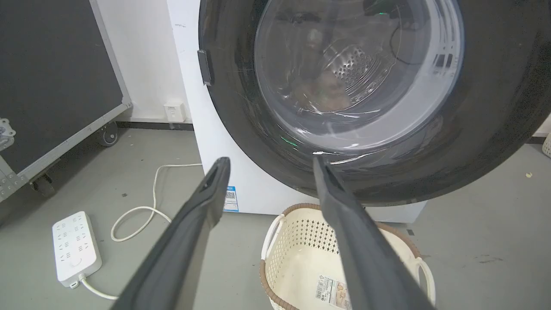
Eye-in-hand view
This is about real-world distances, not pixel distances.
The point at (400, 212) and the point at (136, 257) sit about 29.5 in from each other.
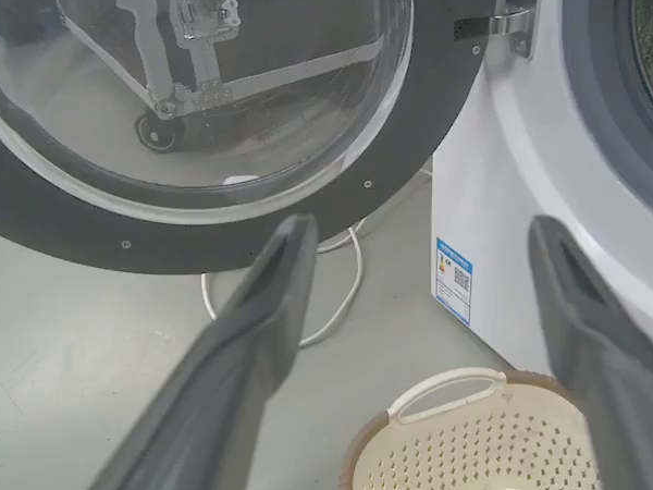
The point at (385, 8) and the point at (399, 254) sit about 23.0 in from each other.
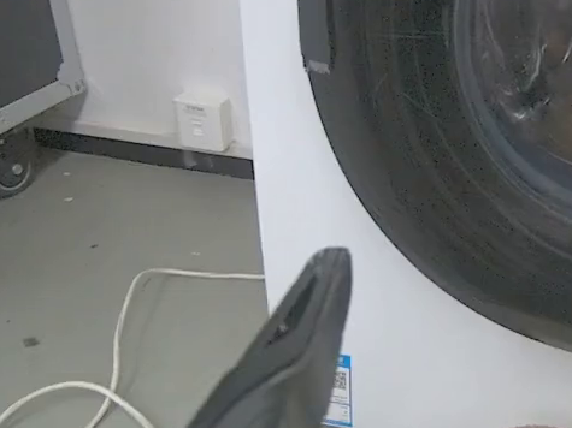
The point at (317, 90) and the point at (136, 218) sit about 30.2 in from each other.
